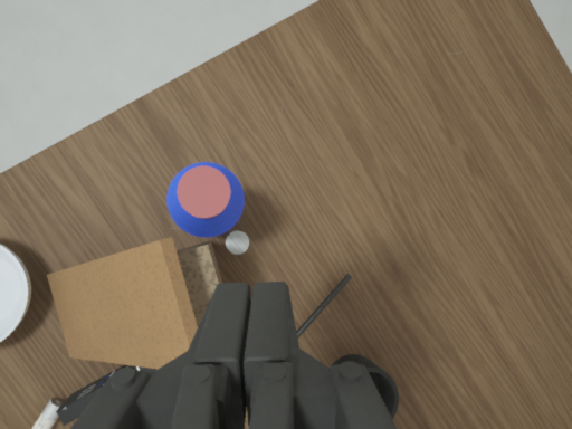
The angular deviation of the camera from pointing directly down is 11°.
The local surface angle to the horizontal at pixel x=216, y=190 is 0°.
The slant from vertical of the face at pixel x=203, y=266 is 90°.
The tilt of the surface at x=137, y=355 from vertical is 39°.
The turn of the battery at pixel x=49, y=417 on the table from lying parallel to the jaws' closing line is 58°.
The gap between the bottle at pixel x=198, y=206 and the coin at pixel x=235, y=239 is 5 mm.
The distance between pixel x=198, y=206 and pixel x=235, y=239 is 165 mm.
